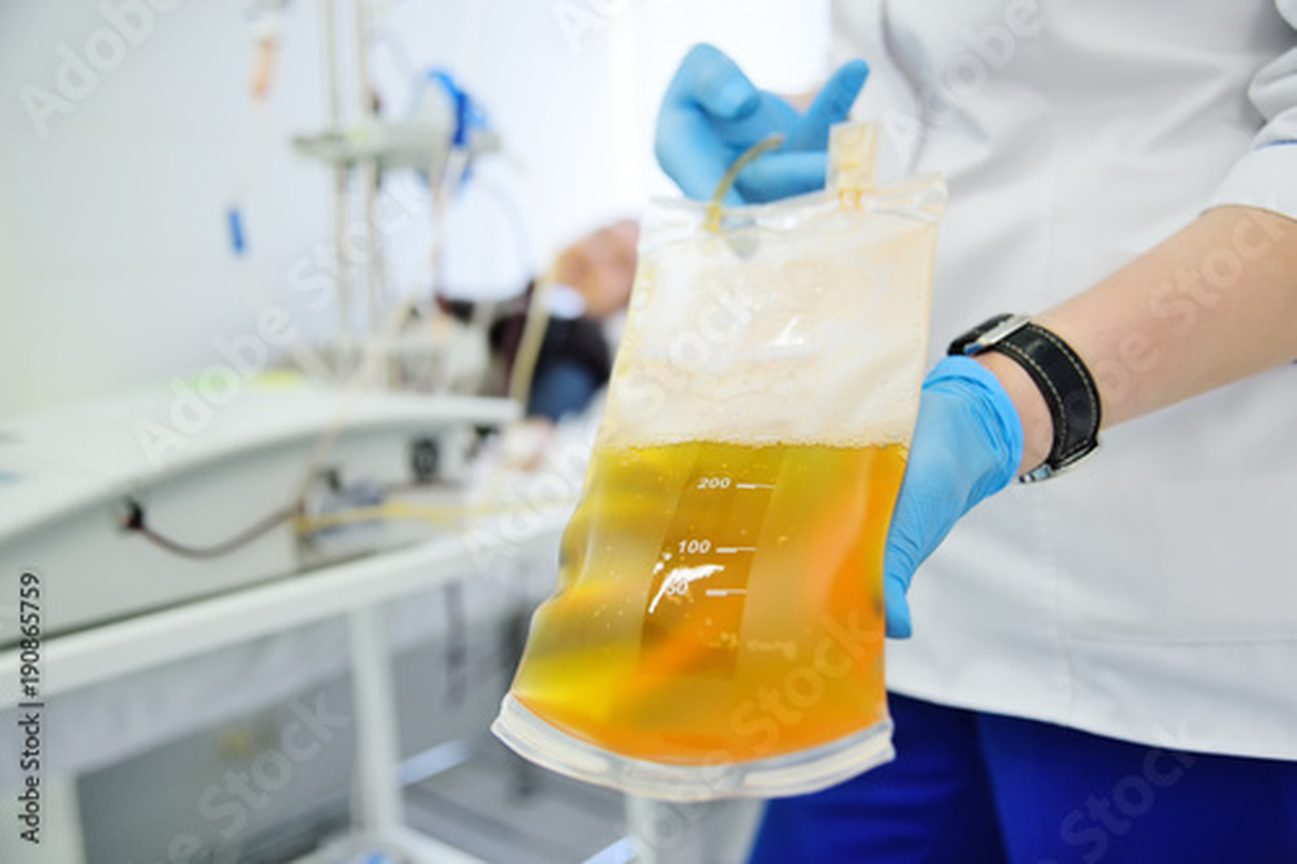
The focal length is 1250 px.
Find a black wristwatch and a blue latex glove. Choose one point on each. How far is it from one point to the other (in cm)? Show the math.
Black wristwatch: pixel (1051, 382), depth: about 43.5 cm
Blue latex glove: pixel (948, 470), depth: about 41.1 cm
Difference across the image: about 5.1 cm
Depth difference = 43.5 - 41.1 = 2.4 cm
Distance = sqrt(difference across the image^2 + depth difference^2) = sqrt(5.1^2 + 2.4^2) = 5.6 cm
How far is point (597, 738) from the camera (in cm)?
36.9
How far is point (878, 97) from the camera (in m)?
0.620
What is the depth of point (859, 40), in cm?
61.0
